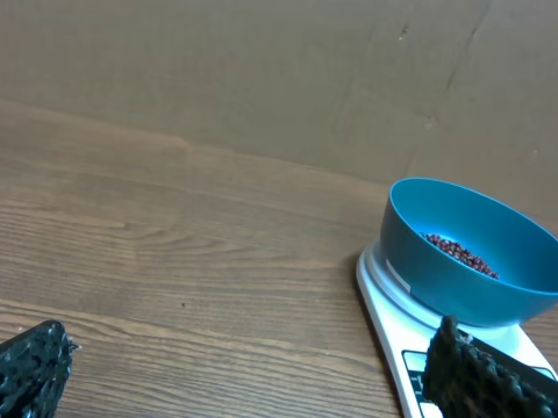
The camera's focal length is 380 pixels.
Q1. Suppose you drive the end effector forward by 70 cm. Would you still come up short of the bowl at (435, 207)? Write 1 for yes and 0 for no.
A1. 0

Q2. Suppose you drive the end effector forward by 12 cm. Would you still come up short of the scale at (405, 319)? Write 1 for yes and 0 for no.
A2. 1

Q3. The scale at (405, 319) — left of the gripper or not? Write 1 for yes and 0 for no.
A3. 0

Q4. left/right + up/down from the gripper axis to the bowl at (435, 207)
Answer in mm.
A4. The sideways and vertical offset from the gripper's axis to the bowl at (435, 207) is 199 mm right and 107 mm down.

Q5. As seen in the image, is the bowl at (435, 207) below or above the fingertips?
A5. The bowl at (435, 207) appears above the fingertips in the image.

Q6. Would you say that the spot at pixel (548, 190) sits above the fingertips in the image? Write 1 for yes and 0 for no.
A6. 1.

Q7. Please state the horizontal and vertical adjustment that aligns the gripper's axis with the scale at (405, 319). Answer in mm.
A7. The alignment correction needed for the scale at (405, 319) in the gripper's own frame is 132 mm right and 158 mm down.

